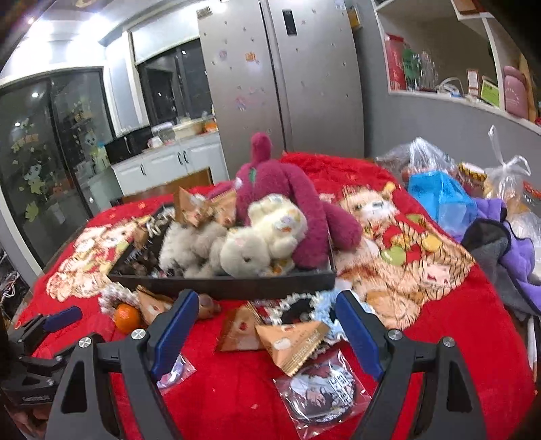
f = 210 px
Of the surface at x=187, y=147 and the surface at x=323, y=280, which one is farther from the camera?
Answer:
the surface at x=187, y=147
Can you tell how far the surface at x=226, y=256 is from the camera? (Unit: centimetres)
Answer:
roughly 21.1 cm
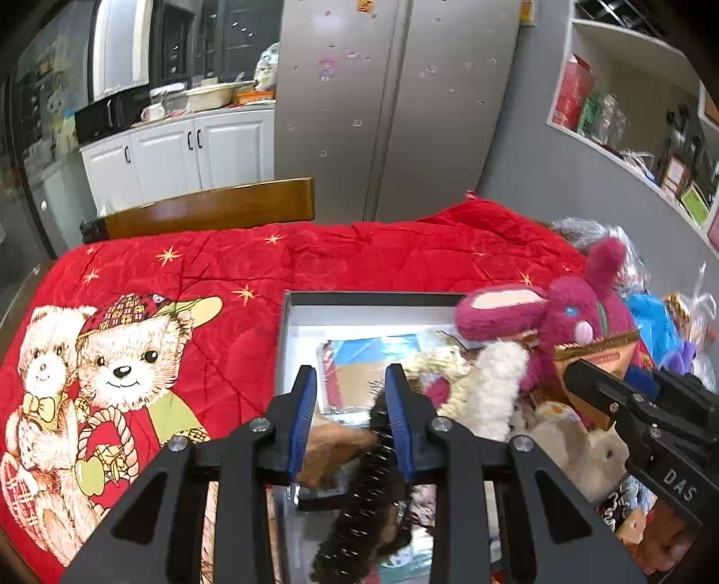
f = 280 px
Of the surface at x=149, y=153 and the surface at x=246, y=356, which one is farther from the camera?
Answer:
the surface at x=149, y=153
Can you tell how far the surface at x=451, y=347 is from the camera? (Unit: centimetres)
Answer:
roughly 17.6 cm
